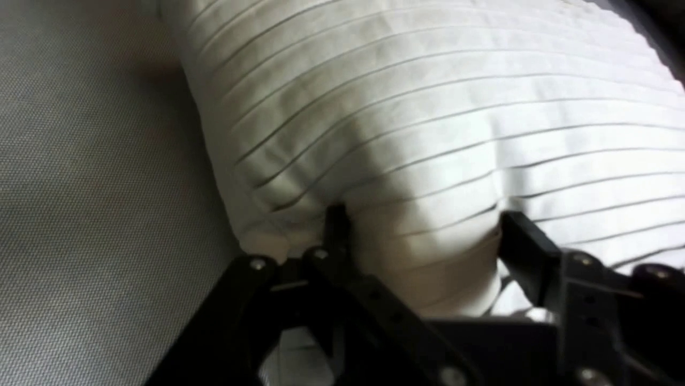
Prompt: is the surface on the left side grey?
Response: yes, it's grey

Prompt: Can you see whether the pillow seen at x=428, y=107 or the surface at x=108, y=218 is farther from the camera?
Response: the surface at x=108, y=218

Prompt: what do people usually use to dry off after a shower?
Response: a towel

Prompt: Nearer to camera: the surface at x=361, y=222, or the surface at x=565, y=300?
Response: the surface at x=565, y=300

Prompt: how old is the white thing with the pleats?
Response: can't tell from a photo

Prompt: Estimate the true distance between the surface at x=264, y=198 and the pillow seen at x=428, y=107.
Response: roughly 7.2cm

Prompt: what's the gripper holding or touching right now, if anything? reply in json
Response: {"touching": "white pleated fabric item, looks like a pillow"}

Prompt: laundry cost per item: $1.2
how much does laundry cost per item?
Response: it costs $1.2 per item.

